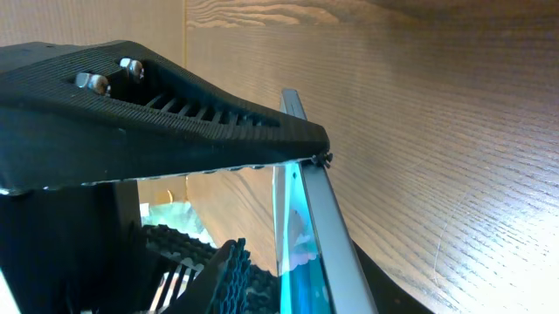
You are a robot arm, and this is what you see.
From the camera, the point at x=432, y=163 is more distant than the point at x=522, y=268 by 3.7 cm.
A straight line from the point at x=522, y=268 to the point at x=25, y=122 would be 21.8 cm long.
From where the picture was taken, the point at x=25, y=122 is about 4.8 cm away.
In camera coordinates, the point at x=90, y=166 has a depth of 5.4 cm.
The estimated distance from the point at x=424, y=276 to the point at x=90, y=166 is 22.5 cm.
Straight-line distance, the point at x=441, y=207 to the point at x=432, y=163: 3.0 cm.
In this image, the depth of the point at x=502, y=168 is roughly 15.8 cm.
